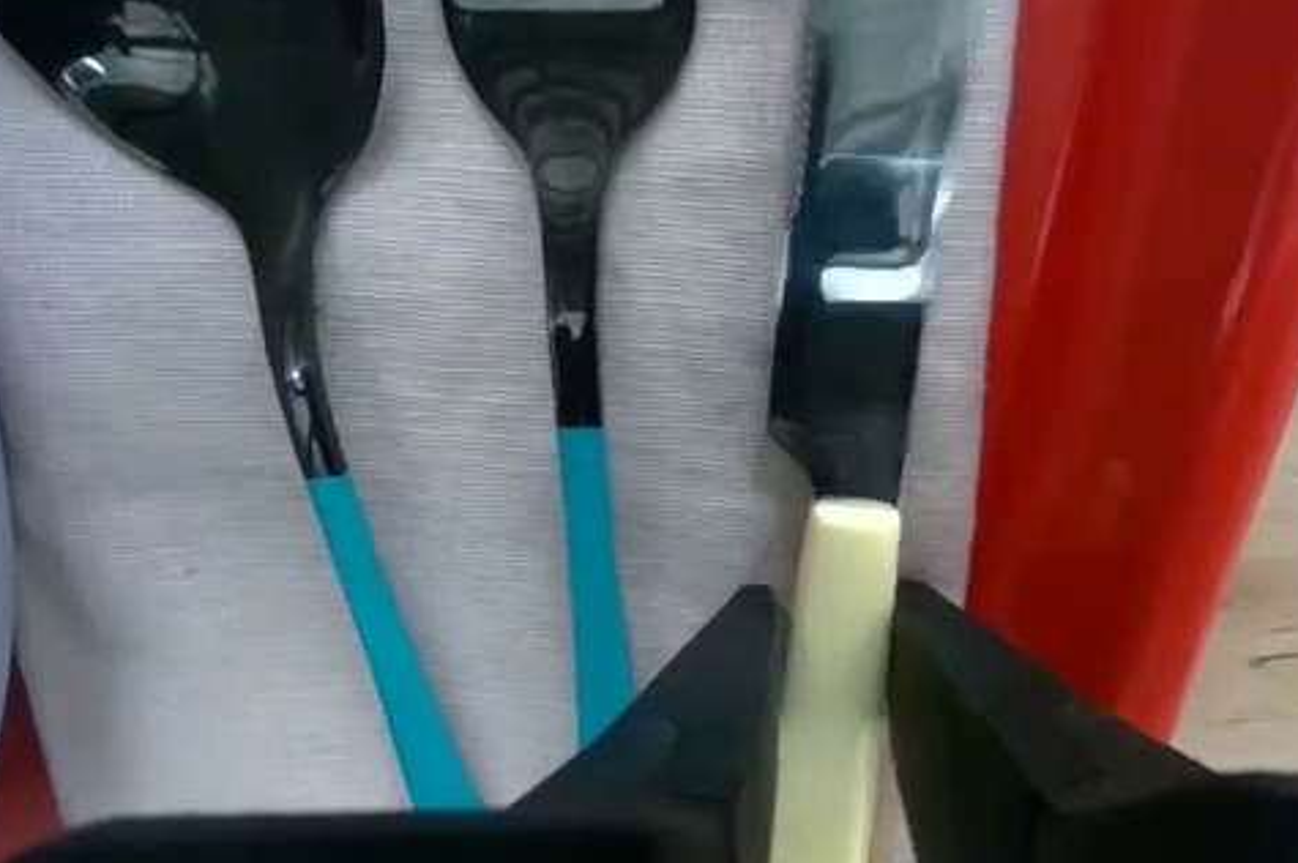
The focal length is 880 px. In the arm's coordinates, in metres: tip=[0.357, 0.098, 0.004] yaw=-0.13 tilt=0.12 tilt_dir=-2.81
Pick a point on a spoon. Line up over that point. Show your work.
Spoon: at (288, 233)
Spot straight below the gripper: (824, 617)
Offset right in the image ≈ -0.059 m
Offset up in the image ≈ 0.046 m
Image right, in the arm's axes = (cos(yaw), sin(yaw)) = (cos(-0.13), sin(-0.13)) = (0.992, -0.130)
Image up, in the arm's axes = (-sin(yaw), cos(yaw)) = (0.130, 0.992)
Move = offset right × image right + offset up × image up = -0.059 × (0.992, -0.130) + 0.046 × (0.130, 0.992) = (-0.053, 0.053) m
Goal = tip + move = (0.357, 0.098) + (-0.053, 0.053) = (0.304, 0.151) m
Distance to move = √((-0.053)² + 0.053²) = 0.075 m
Lined up to begin with (within 0.02 m)? 0.075 ≥ 0.02, so no
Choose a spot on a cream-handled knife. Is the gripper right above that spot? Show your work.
Cream-handled knife: at (840, 544)
Spot straight below the gripper: (824, 617)
Offset right in the image ≈ 0.001 m
Offset up in the image ≈ 0.014 m
Image right, in the arm's axes = (cos(yaw), sin(yaw)) = (cos(-0.13), sin(-0.13)) = (0.992, -0.130)
Image up, in the arm's axes = (-sin(yaw), cos(yaw)) = (0.130, 0.992)
Move = offset right × image right + offset up × image up = 0.001 × (0.992, -0.130) + 0.014 × (0.130, 0.992) = (0.003, 0.014) m
Goal = tip + move = (0.357, 0.098) + (0.003, 0.014) = (0.360, 0.112) m
Distance to move = √(0.003² + 0.014²) = 0.014 m
Lined up (within 0.02 m)? 0.014 < 0.02, so yes
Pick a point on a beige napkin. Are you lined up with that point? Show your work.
Beige napkin: at (176, 441)
Spot straight below the gripper: (824, 617)
Offset right in the image ≈ -0.078 m
Offset up in the image ≈ 0.022 m
Image right, in the arm's axes = (cos(yaw), sin(yaw)) = (cos(-0.13), sin(-0.13)) = (0.992, -0.130)
Image up, in the arm's axes = (-sin(yaw), cos(yaw)) = (0.130, 0.992)
Move = offset right × image right + offset up × image up = -0.078 × (0.992, -0.130) + 0.022 × (0.130, 0.992) = (-0.075, 0.032) m
Goal = tip + move = (0.357, 0.098) + (-0.075, 0.032) = (0.282, 0.130) m
Distance to move = √((-0.075)² + 0.032²) = 0.082 m
Lined up (within 0.02 m)? 0.082 ≥ 0.02, so no
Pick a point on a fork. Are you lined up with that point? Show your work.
Fork: at (556, 219)
Spot straight below the gripper: (824, 617)
Offset right in the image ≈ -0.030 m
Offset up in the image ≈ 0.047 m
Image right, in the arm's axes = (cos(yaw), sin(yaw)) = (cos(-0.13), sin(-0.13)) = (0.992, -0.130)
Image up, in the arm's axes = (-sin(yaw), cos(yaw)) = (0.130, 0.992)
Move = offset right × image right + offset up × image up = -0.030 × (0.992, -0.130) + 0.047 × (0.130, 0.992) = (-0.024, 0.051) m
Goal = tip + move = (0.357, 0.098) + (-0.024, 0.051) = (0.333, 0.149) m
Distance to move = √((-0.024)² + 0.051²) = 0.056 m
Lined up (within 0.02 m)? 0.056 ≥ 0.02, so no
